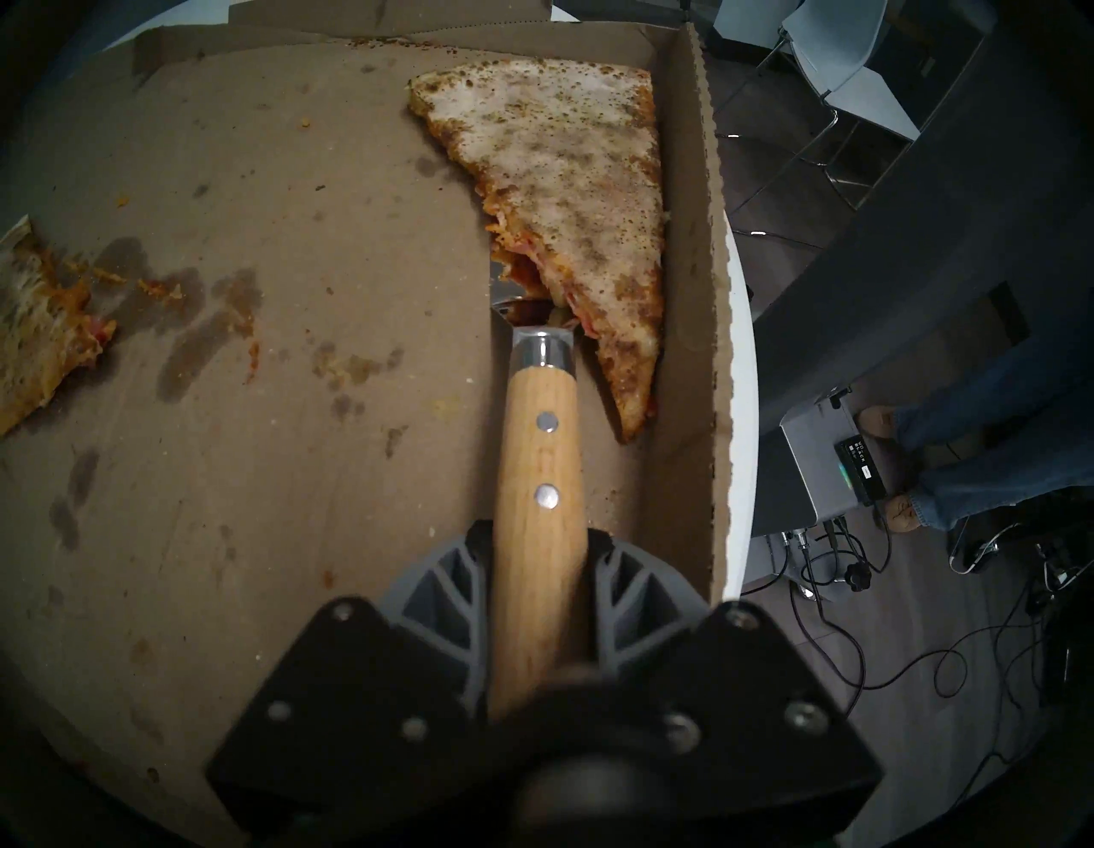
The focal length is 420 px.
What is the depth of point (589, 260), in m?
0.158
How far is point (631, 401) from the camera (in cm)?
14.3
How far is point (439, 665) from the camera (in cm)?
7.2
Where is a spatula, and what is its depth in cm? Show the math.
Pixel: (537, 450)
Edges: (497, 490), (583, 491)
Apparent span = √((583 − 497)² + (491 − 490)²) = 86 px
Actual span ≈ 2.4 cm
Depth = focal length × actual span / apparent span = 420 × 2.4 / 86 = 11.7 cm
